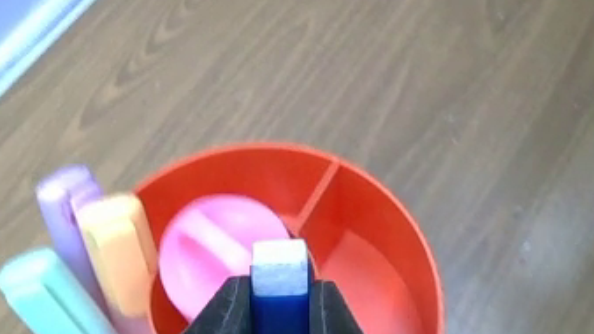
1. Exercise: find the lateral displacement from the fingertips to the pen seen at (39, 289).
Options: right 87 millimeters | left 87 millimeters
left 87 millimeters
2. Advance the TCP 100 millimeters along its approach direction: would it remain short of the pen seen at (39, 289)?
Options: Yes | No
No
